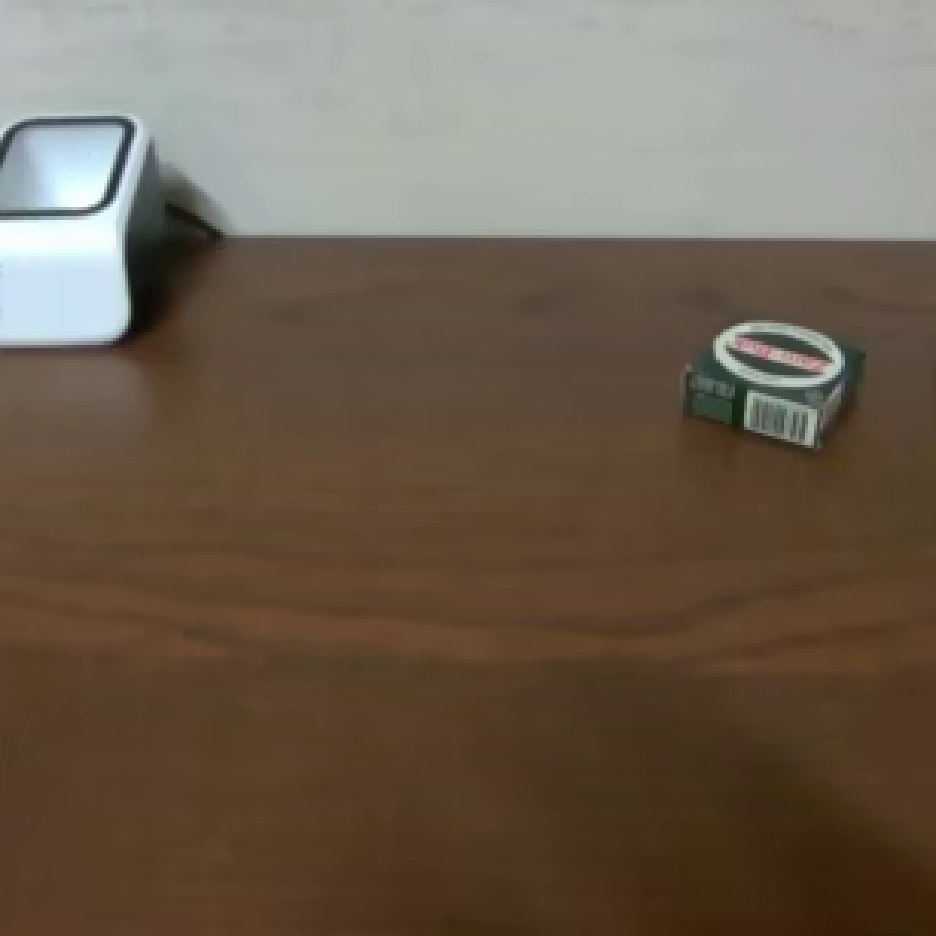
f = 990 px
Input: Should the small dark green box near 769,382 be slid right or left to be centred horizontally, assuming the camera doesn't move?
Output: left
Input: Is the width of the small dark green box near 769,382 small enough for fingers that open to 0.03 m? (yes/no)
Output: no
